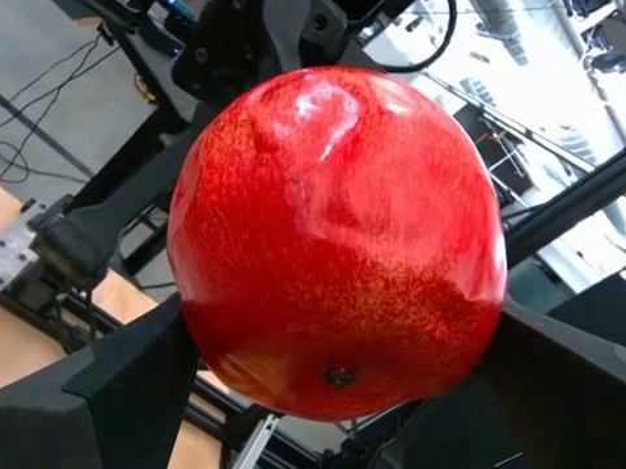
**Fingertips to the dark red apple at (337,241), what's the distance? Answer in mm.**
41 mm from the fingertips.

